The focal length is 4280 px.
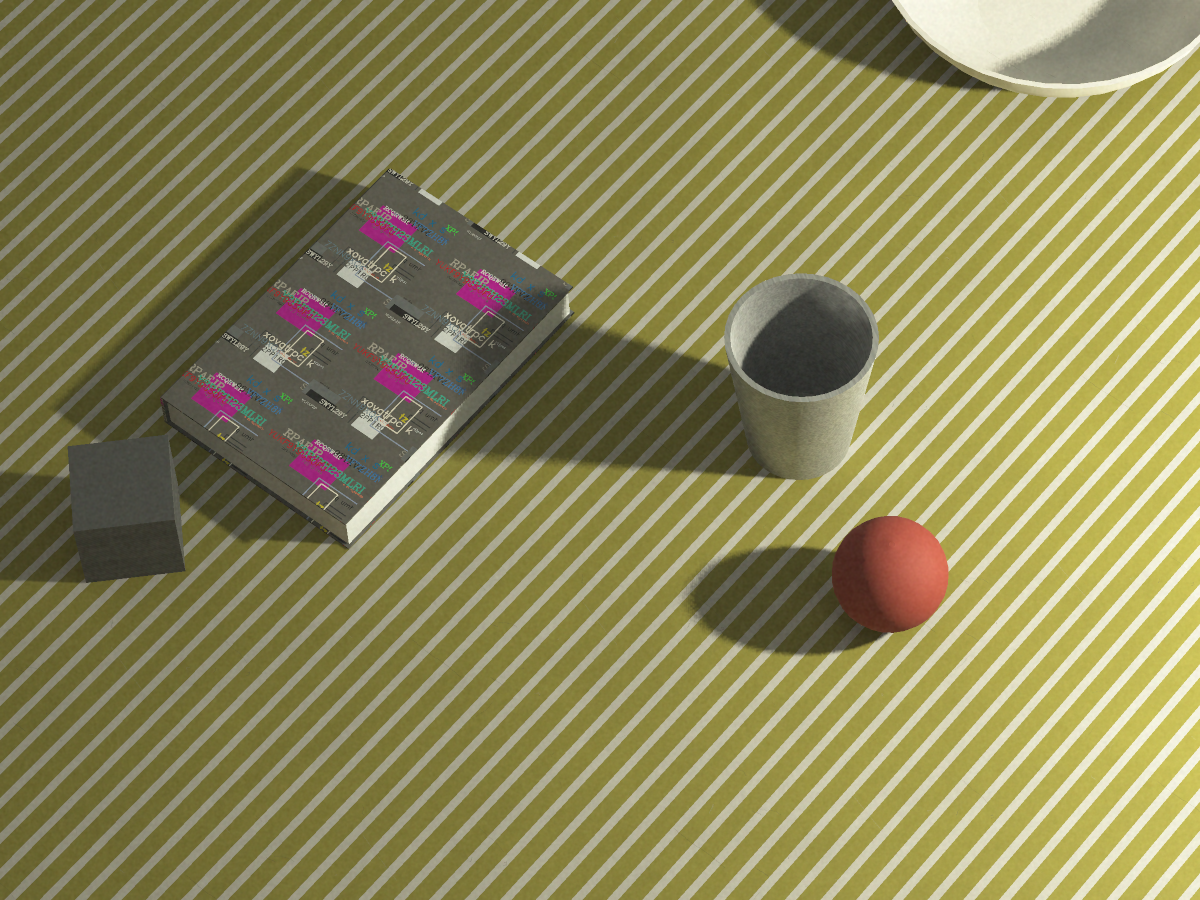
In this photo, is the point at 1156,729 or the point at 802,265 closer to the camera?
the point at 1156,729

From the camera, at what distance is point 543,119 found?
226.5 cm

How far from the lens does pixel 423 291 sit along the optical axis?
217.9 cm

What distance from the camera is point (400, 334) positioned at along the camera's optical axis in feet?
7.10

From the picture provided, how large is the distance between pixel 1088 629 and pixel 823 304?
0.21 meters

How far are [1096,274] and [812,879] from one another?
1.239 feet

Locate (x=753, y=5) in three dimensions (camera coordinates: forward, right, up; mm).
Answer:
(2302, 83, 239)

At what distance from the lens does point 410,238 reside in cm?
219.7

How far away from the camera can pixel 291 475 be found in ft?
6.96

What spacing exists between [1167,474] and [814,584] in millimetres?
188

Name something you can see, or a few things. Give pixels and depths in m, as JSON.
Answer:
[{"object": "block", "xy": [126, 508], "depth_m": 2.084}, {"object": "cup", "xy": [800, 370], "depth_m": 2.152}]

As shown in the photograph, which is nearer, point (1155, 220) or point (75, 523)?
point (75, 523)

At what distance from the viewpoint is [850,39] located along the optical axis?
2.29m

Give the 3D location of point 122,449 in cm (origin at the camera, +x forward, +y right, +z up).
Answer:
(210.3, -23.5, 0.0)

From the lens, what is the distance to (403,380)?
2150 millimetres

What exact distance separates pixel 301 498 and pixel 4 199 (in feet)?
0.84

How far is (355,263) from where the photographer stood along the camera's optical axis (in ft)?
7.18

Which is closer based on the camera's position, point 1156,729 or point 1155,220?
point 1156,729
